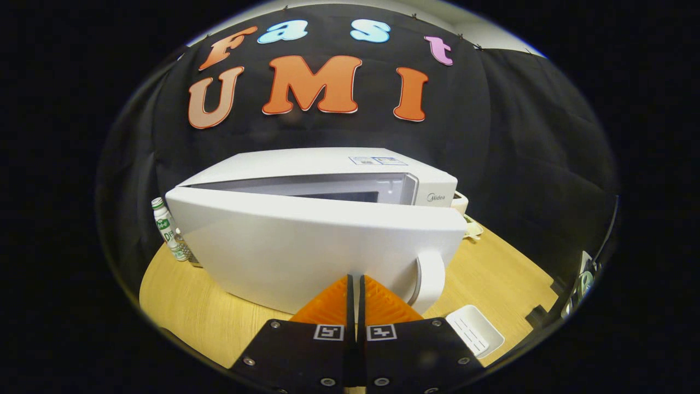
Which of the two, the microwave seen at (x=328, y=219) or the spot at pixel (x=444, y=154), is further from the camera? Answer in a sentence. Depth comparison of the microwave seen at (x=328, y=219) and the spot at pixel (x=444, y=154): the farther is the spot at pixel (x=444, y=154).
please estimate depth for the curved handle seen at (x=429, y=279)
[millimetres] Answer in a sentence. Looking through the camera, the curved handle seen at (x=429, y=279) is about 117 mm away.
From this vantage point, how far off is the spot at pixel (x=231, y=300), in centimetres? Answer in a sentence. The estimated depth of the spot at pixel (x=231, y=300) from the camera is 24 cm.
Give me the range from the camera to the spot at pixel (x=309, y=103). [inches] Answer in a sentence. In camera coordinates, the spot at pixel (x=309, y=103) has a depth of 22 in.
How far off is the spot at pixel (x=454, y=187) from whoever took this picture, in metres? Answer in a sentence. The range from the camera to the spot at pixel (x=454, y=187) is 0.24 m.
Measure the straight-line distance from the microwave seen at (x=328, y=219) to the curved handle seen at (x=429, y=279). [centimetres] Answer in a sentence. The segment joining the microwave seen at (x=328, y=219) and the curved handle seen at (x=429, y=279) has a length of 9 cm.
